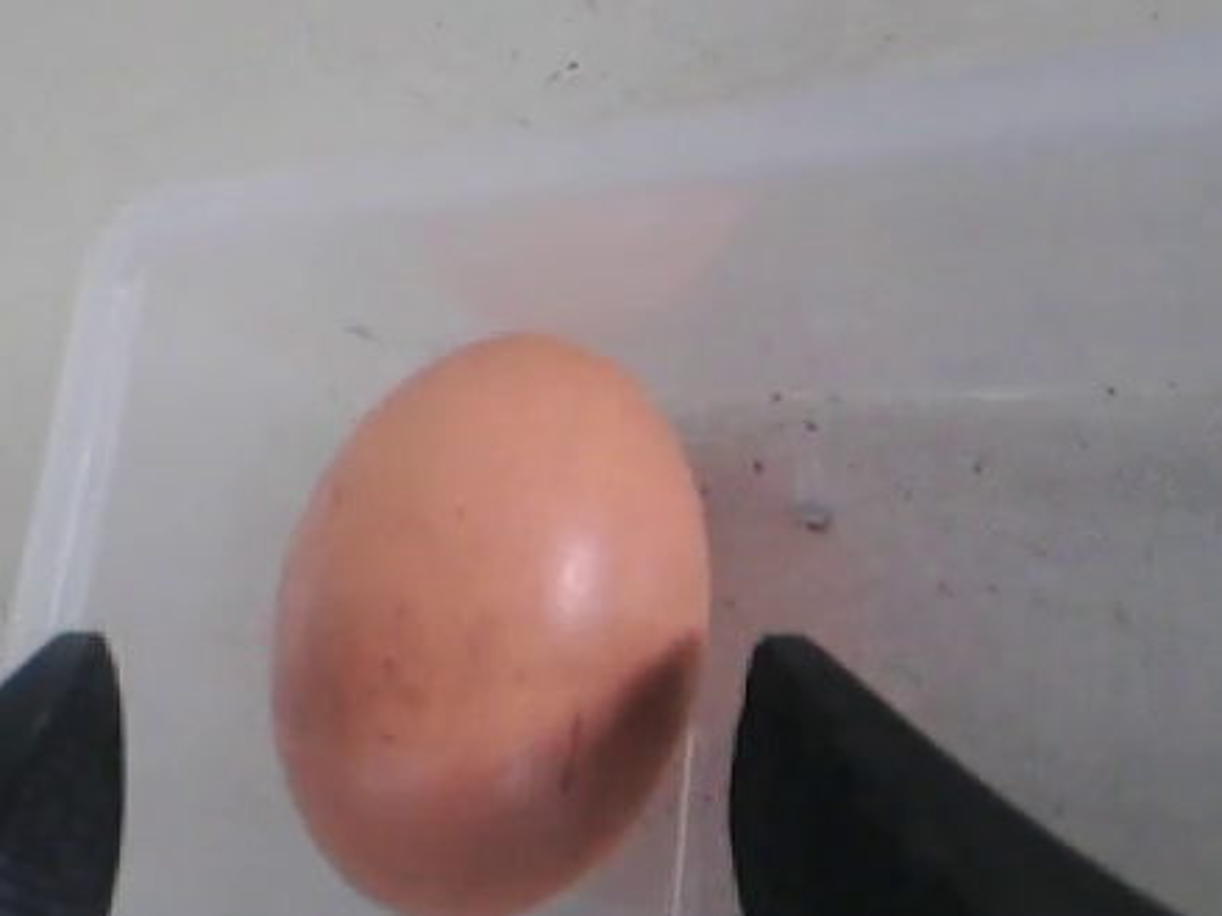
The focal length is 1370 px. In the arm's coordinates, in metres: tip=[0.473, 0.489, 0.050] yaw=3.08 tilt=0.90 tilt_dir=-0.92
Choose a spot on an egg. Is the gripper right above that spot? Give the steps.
Egg: pixel (488, 627)
Going straight down, the gripper lands at: (436, 732)
Gap right in the picture ~ 0.005 m
Gap up in the picture ~ 0.008 m
Picture right, in the arm's axes = (cos(yaw), sin(yaw)) = (cos(3.08), sin(3.08)) = (-0.998, 0.062)
Picture up, in the arm's axes = (-sin(yaw), cos(yaw)) = (-0.062, -0.998)
Move = gap right * picture right + gap up * picture up = 0.005 * (-0.998, 0.062) + 0.008 * (-0.062, -0.998) = (-0.005, -0.008) m
Goal = tip + move = (0.473, 0.489) + (-0.005, -0.008) = (0.468, 0.481) m
Distance to move = sqrt((-0.005)**2 + (-0.008)**2) = 0.009 m
Lined up (within 0.02 m)? 0.009 < 0.02, so yes
